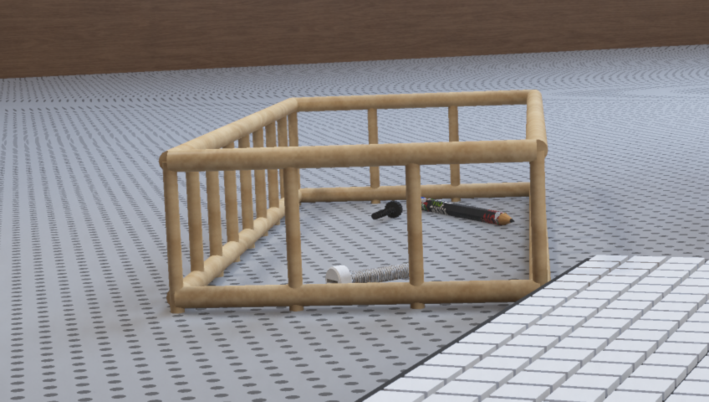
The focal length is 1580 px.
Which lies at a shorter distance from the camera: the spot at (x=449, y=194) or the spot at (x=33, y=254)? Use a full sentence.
Looking at the spot at (x=449, y=194) and the spot at (x=33, y=254), the camera sits closer to the spot at (x=33, y=254).
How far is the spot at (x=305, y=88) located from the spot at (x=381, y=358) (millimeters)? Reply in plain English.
Straight-line distance, the spot at (x=305, y=88) to the spot at (x=381, y=358): 2168 mm.
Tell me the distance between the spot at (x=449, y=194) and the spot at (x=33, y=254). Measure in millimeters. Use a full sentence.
The spot at (x=33, y=254) lies at a distance from the spot at (x=449, y=194) of about 321 mm.
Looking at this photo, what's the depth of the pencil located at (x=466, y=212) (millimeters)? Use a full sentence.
The distance from the camera to the pencil located at (x=466, y=212) comes out to 1057 mm.
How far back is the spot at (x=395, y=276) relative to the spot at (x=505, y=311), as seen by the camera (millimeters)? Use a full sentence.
From the viewpoint, the spot at (x=395, y=276) is farther than the spot at (x=505, y=311) by approximately 143 mm.
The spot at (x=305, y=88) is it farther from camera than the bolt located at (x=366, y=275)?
yes
